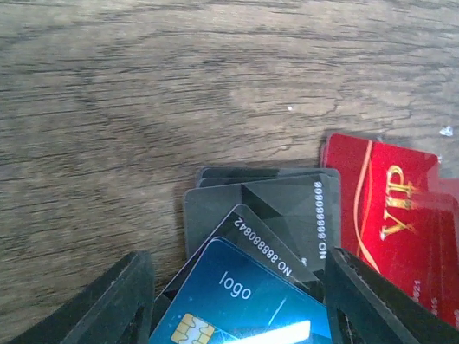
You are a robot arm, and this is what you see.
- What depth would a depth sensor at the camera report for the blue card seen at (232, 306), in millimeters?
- 102 millimetres
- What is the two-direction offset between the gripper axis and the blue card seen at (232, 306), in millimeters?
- left by 2 millimetres and down by 15 millimetres
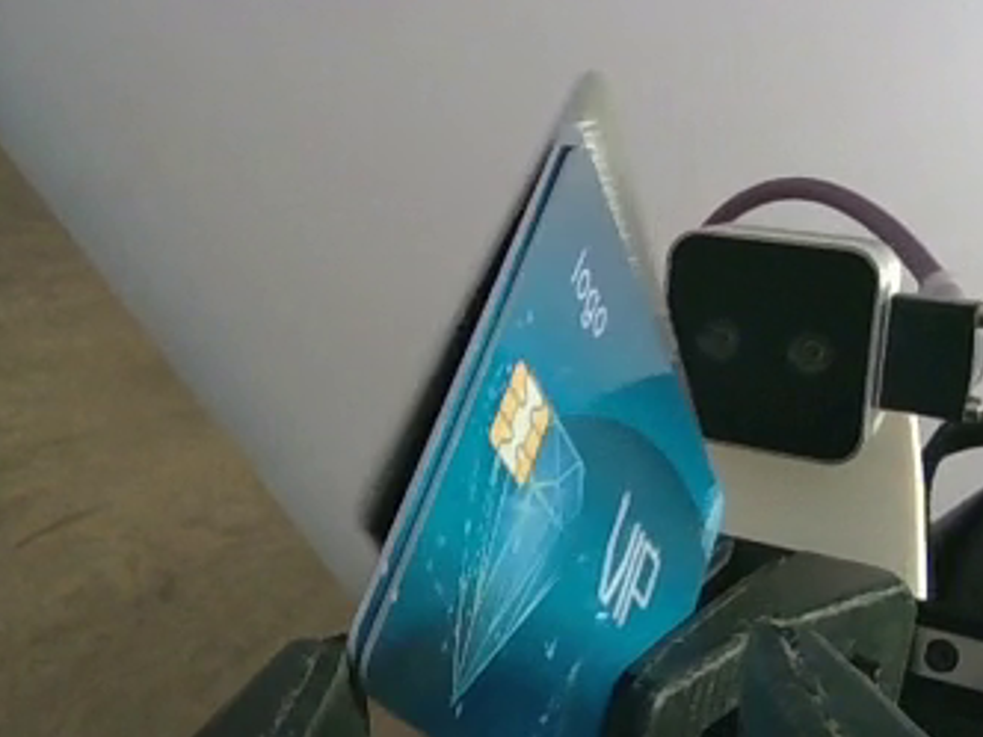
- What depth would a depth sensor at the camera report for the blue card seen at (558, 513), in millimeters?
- 119 millimetres
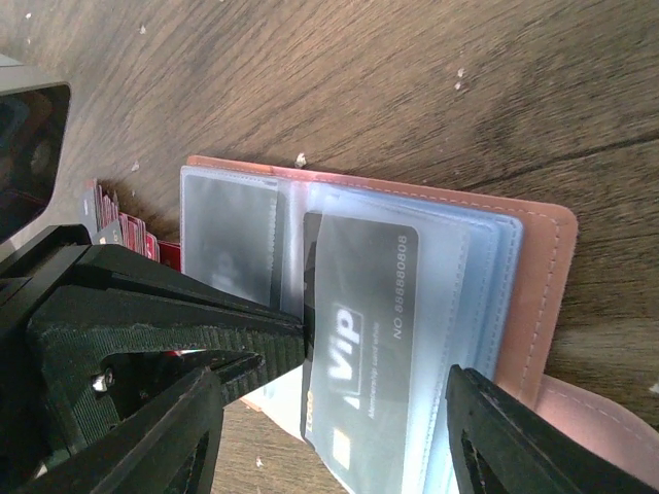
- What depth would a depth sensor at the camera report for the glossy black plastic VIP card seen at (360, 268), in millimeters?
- 119 millimetres
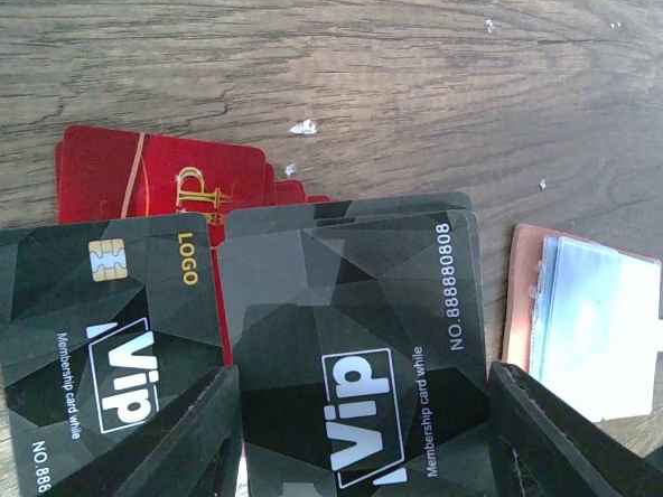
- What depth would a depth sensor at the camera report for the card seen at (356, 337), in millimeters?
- 93 millimetres
